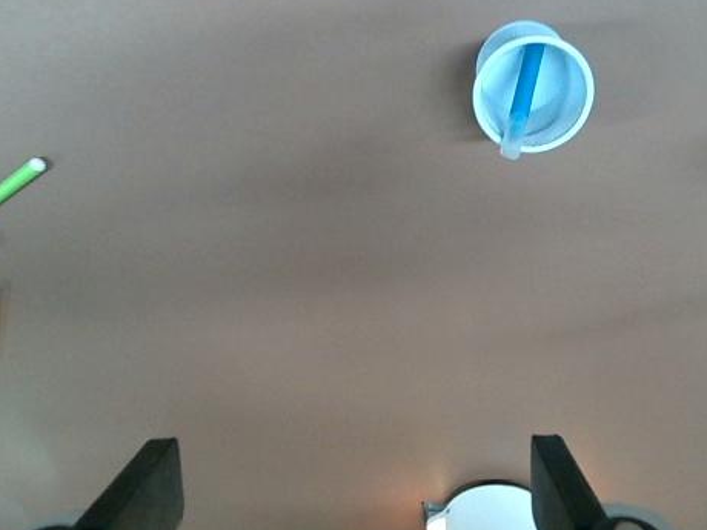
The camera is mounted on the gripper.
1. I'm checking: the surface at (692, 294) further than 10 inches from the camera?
Yes
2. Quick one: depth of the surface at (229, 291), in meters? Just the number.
0.685
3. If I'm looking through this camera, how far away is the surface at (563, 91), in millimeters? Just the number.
497
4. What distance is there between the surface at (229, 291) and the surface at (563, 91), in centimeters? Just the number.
41.3
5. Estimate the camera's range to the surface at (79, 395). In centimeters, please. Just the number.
80.7
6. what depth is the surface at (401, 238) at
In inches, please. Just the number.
24.3
